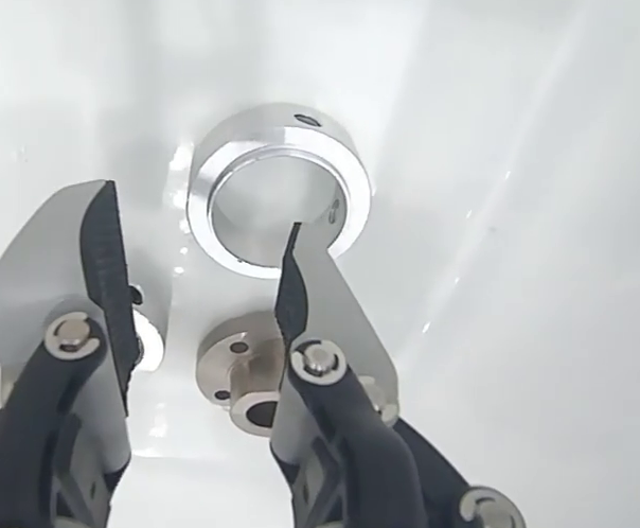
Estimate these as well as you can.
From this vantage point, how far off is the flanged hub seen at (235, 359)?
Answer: 18.4 cm
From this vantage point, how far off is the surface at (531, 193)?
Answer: 16.8 cm
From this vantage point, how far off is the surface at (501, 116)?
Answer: 14.9 cm
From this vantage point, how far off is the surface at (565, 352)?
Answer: 22.2 cm
